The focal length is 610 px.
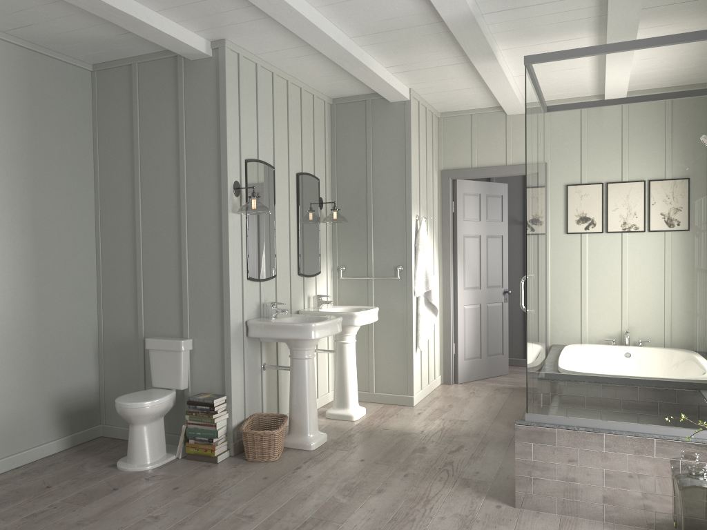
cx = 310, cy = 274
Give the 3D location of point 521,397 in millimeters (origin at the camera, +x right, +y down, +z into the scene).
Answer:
(1961, 1142, 5680)

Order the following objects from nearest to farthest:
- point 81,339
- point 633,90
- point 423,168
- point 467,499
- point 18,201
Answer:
1. point 633,90
2. point 467,499
3. point 18,201
4. point 81,339
5. point 423,168

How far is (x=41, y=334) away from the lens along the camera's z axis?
412 cm

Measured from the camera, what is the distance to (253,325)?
4.20m

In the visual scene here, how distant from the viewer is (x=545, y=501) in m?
3.15

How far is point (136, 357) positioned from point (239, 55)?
2.26 meters

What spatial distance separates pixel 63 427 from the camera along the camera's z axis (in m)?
4.29

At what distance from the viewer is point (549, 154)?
10.2 feet

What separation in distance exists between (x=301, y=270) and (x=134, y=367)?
1516 mm

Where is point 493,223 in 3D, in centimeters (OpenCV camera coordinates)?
(196, -54, 655)

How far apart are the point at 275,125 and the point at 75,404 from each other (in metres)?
2.52

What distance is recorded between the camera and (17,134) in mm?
3955

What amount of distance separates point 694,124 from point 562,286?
954 millimetres

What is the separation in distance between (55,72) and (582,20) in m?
3.49

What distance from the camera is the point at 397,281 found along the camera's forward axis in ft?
17.8

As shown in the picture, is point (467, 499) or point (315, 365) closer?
point (467, 499)

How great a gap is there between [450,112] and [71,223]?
383cm

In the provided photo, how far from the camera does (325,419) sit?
4988 mm

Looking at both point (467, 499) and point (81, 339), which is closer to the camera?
point (467, 499)

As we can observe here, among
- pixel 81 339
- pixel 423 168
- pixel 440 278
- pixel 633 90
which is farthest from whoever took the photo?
pixel 440 278

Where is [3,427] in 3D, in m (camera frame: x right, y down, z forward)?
(-1.95, 0.97, 3.86)

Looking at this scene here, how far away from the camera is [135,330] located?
444cm

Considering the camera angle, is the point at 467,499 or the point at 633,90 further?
the point at 467,499
